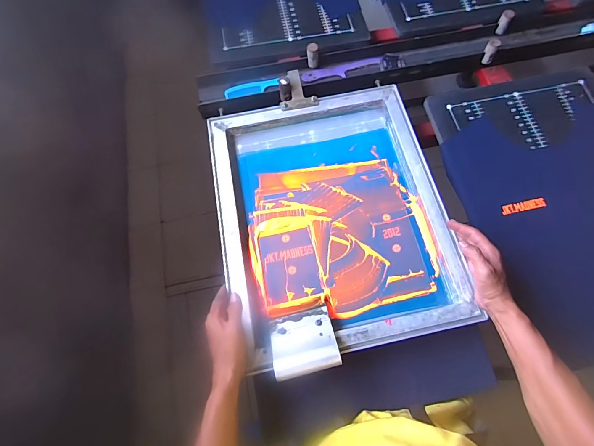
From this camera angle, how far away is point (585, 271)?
1219 millimetres

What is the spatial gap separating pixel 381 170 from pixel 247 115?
306 mm

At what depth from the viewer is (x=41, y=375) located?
3.691 ft

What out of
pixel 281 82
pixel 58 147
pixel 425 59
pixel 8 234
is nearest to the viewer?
pixel 281 82

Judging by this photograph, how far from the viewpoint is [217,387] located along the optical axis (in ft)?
1.562

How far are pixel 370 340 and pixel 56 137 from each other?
1.347m

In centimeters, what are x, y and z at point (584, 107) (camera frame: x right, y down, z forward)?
(63.2, -25.3, 70.5)

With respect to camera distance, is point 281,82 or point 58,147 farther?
point 58,147

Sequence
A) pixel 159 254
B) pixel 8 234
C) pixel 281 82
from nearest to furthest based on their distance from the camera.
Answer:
pixel 281 82, pixel 8 234, pixel 159 254

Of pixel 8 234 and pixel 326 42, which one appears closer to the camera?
pixel 326 42

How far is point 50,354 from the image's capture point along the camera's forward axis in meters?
1.157

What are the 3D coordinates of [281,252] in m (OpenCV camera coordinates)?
(-0.026, 0.055, 0.631)

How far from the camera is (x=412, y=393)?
64.0 centimetres

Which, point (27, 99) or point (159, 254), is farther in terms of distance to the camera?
point (159, 254)

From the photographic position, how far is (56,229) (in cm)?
125.5

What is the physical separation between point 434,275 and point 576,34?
28.70 inches

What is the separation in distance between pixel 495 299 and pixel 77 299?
1.391 m

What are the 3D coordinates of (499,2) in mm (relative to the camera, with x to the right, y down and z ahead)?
(511, -554, 821)

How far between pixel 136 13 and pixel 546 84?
1.876 metres

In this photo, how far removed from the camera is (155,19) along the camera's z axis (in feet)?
5.915

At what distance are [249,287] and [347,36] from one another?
637 millimetres

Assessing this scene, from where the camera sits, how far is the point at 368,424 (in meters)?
0.429

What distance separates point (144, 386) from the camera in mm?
1395
